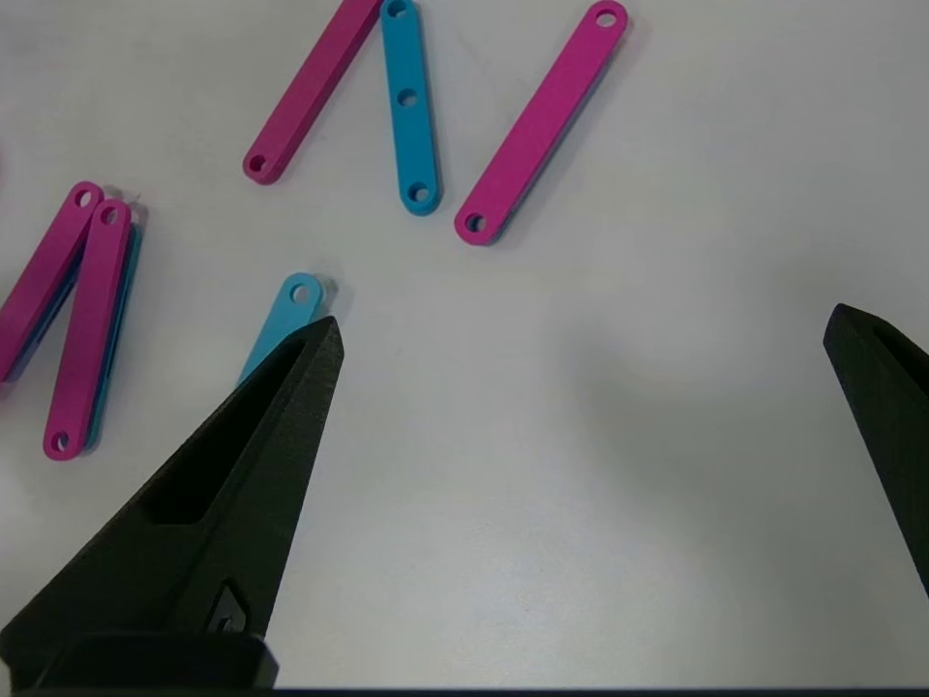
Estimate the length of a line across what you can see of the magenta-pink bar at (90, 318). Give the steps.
Physical size ≈ 12.8 cm
Opposite edges: (61, 460), (116, 199)
Size in pixels = √((116 − 61)² + (460 − 199)²) = 267 px
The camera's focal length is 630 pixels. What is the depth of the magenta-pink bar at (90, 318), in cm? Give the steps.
Distance = focal length × physical size ÷ size in pixels = 630 × 12.8 ÷ 267 = 30.2 cm
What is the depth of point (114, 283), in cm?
30.4
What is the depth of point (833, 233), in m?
0.26
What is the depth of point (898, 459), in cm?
9.9
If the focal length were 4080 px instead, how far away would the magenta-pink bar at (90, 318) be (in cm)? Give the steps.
Distance = focal length × physical size ÷ size in pixels = 4080 × 12.8 ÷ 267 = 195.6 cm
